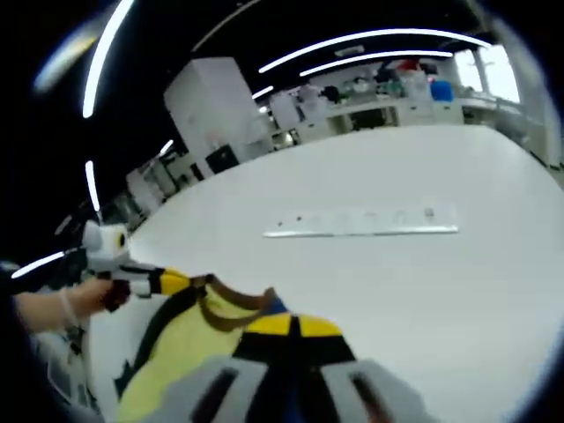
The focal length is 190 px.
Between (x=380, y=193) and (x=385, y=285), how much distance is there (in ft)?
0.578

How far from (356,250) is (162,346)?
0.939ft

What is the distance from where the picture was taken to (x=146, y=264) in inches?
9.73

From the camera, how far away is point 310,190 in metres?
0.385

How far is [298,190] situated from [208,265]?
0.248 metres

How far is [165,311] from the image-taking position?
0.210m

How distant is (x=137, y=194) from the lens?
12.882 ft

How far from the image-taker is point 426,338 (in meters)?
0.099

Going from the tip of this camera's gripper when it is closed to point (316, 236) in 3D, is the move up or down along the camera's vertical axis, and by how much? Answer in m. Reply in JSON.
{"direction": "up", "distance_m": 0.042}

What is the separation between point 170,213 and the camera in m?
0.886

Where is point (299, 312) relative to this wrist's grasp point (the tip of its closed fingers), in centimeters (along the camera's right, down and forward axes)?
(-0.3, 3.2, 4.8)

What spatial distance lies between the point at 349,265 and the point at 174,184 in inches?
231.88

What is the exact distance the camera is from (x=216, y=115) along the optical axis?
7.046 feet

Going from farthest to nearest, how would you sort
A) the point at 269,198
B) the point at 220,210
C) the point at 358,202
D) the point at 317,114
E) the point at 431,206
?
the point at 317,114 → the point at 220,210 → the point at 269,198 → the point at 358,202 → the point at 431,206

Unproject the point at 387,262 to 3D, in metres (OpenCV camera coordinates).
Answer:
(0.105, 0.038, 0.179)

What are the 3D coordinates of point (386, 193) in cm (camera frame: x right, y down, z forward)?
(15.8, -5.7, 27.4)

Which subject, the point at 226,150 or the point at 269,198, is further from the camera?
the point at 226,150

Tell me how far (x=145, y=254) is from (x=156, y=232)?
0.212 metres

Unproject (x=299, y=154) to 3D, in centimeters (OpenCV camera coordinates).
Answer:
(3.2, -28.5, 68.1)

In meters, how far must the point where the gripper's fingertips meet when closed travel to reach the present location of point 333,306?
0.054

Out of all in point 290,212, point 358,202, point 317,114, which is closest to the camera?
point 358,202

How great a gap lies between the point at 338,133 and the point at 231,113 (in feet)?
5.344

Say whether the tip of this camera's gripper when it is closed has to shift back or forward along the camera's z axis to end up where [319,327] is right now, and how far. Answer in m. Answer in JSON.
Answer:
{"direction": "back", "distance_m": 0.036}

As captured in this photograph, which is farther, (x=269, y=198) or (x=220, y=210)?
(x=220, y=210)

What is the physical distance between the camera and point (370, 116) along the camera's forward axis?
232.0 cm

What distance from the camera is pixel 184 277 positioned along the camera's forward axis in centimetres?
24.6

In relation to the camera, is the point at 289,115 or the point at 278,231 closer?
the point at 278,231
